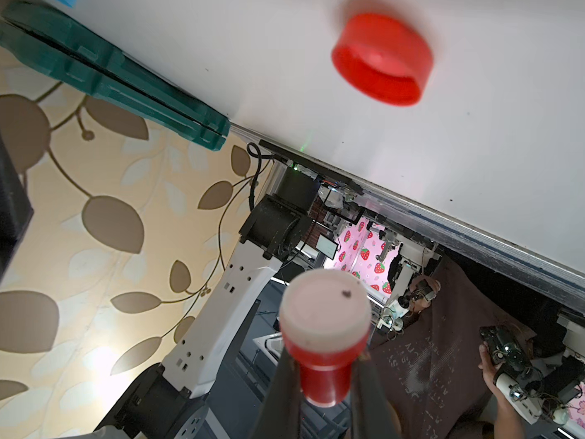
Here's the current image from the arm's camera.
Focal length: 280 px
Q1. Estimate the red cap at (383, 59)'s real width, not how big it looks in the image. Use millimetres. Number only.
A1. 23

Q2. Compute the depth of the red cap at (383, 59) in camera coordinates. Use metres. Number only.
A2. 0.06

